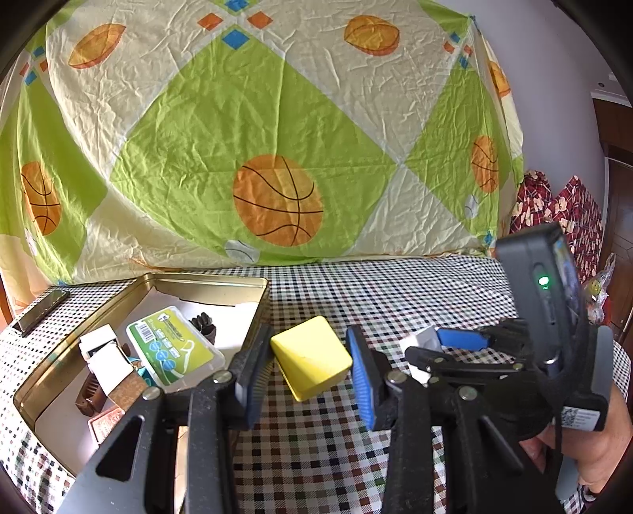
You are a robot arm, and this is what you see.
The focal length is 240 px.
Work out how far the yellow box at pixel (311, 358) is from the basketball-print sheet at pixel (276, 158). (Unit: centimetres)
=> Somewhere around 34.5 cm.
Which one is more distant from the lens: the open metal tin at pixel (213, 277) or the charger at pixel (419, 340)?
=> Looks like the open metal tin.
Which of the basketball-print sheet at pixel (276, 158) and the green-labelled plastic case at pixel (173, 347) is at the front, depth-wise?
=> The green-labelled plastic case sits closer.
